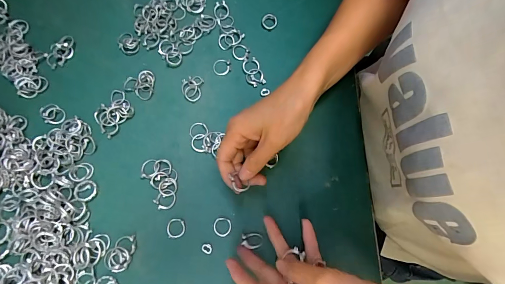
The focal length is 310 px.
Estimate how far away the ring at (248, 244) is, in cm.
32.4
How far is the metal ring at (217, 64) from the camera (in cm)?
39.7
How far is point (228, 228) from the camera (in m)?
0.333
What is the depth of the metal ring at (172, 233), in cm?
33.4
